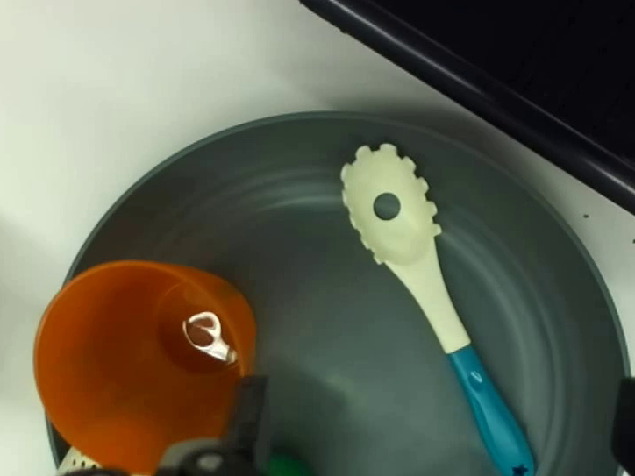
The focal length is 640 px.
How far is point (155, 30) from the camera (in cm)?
28.7
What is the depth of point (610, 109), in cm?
27.0
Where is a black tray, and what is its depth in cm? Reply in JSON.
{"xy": [514, 114], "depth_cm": 24.8}
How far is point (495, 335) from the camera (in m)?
0.287
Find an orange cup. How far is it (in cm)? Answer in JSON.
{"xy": [119, 367], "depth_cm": 27.0}
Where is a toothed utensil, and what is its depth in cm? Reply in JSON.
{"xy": [435, 301], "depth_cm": 28.3}
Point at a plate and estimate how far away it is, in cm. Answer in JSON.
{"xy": [312, 316], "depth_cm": 29.8}
